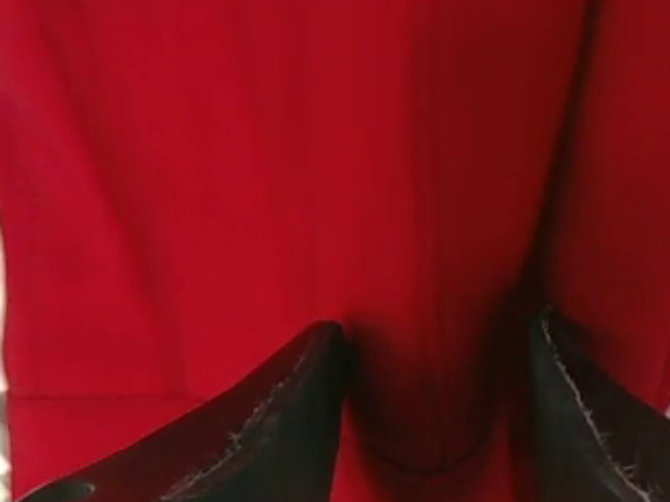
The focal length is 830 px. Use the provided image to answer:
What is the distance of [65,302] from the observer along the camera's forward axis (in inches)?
9.27

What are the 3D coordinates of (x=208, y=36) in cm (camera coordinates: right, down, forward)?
(-2.7, -4.6, 18.3)

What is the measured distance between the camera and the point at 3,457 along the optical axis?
1.202 feet

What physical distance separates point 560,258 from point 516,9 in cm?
4.8

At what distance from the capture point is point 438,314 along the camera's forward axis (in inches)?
5.30

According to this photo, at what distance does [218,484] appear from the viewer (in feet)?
0.259

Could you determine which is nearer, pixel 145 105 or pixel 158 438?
pixel 158 438

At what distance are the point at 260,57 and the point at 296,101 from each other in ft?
0.043

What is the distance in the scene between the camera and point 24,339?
24.5 centimetres

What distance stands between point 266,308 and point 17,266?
80 mm

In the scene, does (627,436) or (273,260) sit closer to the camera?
(627,436)

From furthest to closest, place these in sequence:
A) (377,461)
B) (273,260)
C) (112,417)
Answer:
(112,417)
(273,260)
(377,461)

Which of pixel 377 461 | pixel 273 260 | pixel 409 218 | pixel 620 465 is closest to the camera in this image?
pixel 620 465

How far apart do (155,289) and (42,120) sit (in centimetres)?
5.1

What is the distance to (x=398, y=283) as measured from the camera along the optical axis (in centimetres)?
13.5

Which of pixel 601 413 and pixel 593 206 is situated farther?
pixel 593 206

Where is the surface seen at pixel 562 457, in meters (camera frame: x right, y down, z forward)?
(0.025, 0.023, 0.089)

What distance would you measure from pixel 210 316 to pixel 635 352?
0.110 metres

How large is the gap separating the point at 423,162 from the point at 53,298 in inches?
5.71

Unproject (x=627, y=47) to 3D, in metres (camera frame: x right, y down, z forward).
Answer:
(0.046, -0.032, 0.124)

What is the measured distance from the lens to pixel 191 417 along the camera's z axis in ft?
0.333

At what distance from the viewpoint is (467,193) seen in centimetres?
12.8

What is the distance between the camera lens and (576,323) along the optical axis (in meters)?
0.148
